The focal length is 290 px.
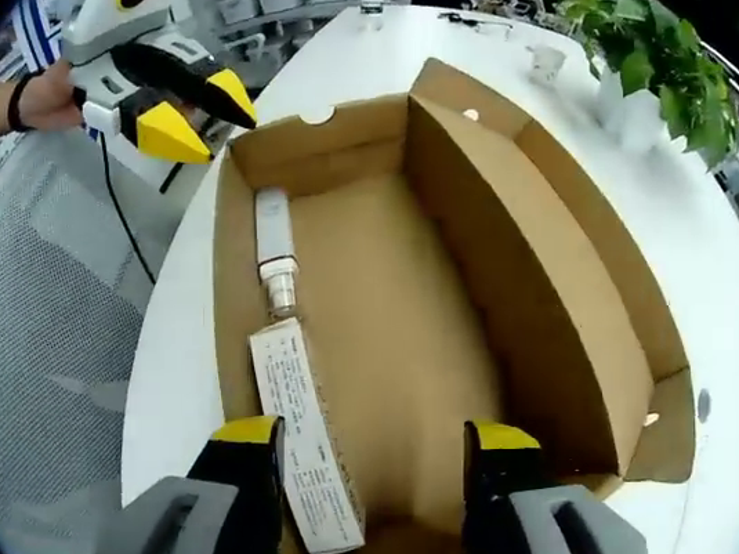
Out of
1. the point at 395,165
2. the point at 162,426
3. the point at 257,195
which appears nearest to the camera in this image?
the point at 162,426

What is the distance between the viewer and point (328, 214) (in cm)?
25.3

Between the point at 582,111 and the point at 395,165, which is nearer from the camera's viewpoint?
the point at 395,165

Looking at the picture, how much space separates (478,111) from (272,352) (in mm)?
269

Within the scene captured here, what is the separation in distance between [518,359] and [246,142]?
24.4 centimetres

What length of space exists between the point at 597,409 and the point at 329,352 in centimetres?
16.5

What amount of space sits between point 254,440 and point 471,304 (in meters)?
0.171

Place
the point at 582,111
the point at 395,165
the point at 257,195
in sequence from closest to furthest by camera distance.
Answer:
the point at 257,195 → the point at 395,165 → the point at 582,111

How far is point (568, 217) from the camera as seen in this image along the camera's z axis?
22.7 cm

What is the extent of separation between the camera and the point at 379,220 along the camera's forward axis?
0.247 m

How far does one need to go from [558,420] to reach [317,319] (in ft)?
0.556

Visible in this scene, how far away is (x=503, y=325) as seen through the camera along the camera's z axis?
0.550 ft

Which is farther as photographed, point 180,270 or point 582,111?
point 582,111

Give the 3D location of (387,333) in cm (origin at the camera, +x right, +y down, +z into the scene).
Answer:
(1.2, 3.9, 19.9)

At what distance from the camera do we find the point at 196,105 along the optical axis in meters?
0.144

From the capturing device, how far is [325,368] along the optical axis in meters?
0.189

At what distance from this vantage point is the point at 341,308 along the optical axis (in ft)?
0.688

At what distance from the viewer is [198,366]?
192 mm

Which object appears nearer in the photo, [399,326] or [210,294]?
[399,326]

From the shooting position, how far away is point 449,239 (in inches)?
8.69

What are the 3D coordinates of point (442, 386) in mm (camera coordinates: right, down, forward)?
(48, 72, 179)

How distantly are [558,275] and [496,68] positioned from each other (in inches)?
21.81

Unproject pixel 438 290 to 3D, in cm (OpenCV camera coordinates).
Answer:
(5.1, 1.0, 21.3)
